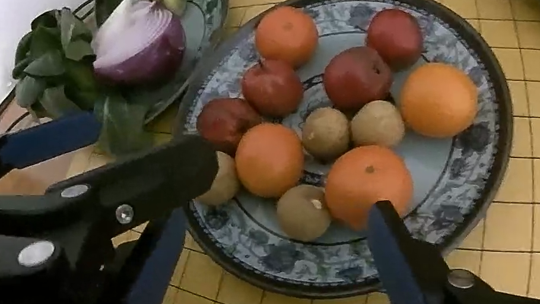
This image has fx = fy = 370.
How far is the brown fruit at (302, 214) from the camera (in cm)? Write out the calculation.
Real span: about 2.4 cm
Edges: (293, 187), (312, 241)
Span in the image = sqrt((312 - 293)^2 + (241 - 187)^2) = 57 px
Depth = focal length * real span / span in the image = 370 * 2.4 / 57 = 15.6 cm
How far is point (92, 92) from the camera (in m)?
0.227
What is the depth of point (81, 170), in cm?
24.8
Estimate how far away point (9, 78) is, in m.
0.377
